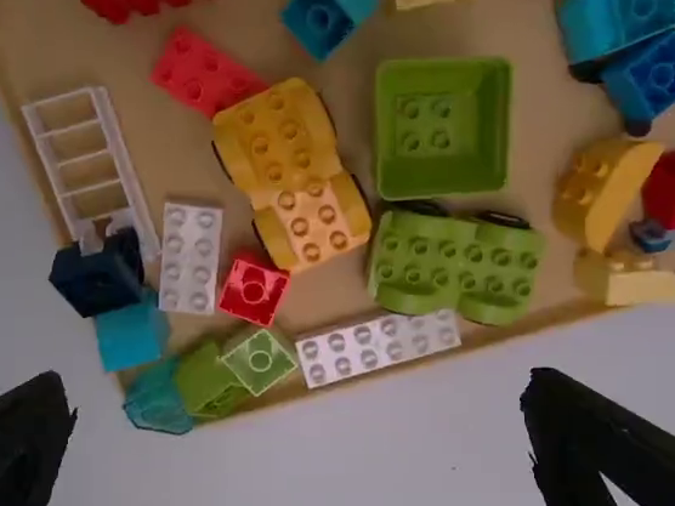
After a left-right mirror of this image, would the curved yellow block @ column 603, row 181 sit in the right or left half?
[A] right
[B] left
B
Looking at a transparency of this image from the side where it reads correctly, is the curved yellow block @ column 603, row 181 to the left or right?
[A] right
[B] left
A
